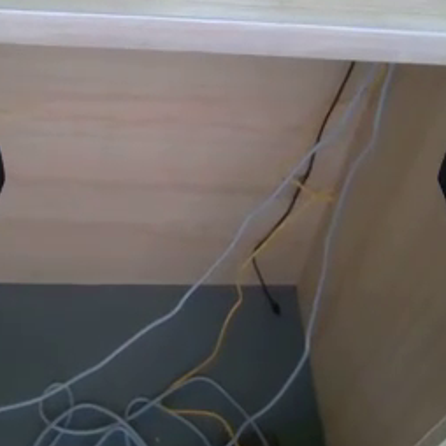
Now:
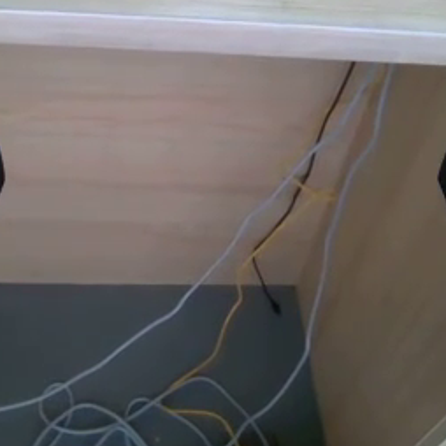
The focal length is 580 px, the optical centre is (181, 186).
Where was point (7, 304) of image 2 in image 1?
[7, 304]
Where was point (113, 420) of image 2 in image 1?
[113, 420]
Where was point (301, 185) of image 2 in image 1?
[300, 185]
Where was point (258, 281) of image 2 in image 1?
[258, 281]
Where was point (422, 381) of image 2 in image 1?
[421, 381]
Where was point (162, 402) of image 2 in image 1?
[162, 403]
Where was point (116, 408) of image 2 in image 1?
[116, 408]
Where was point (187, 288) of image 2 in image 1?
[186, 288]
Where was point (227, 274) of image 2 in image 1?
[227, 274]
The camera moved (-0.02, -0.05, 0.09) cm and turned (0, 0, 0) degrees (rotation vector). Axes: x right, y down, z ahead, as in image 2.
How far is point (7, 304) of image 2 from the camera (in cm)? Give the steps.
Match in image 1: (7, 304)
Lens distortion: small
With the camera's turn undone = (7, 304) rotated by (0, 0, 0) degrees = (7, 304)
Disparity in x = 7 - 7 = 0 px, too small to triangulate
Estimated depth ≈ 121.9 cm
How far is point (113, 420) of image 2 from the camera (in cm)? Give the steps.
Match in image 1: (113, 420)
Lens distortion: small
With the camera's turn undone = (113, 420) rotated by (0, 0, 0) degrees = (113, 420)
Disparity in x = 113 - 113 = 0 px, too small to triangulate
Estimated depth ≈ 108.7 cm
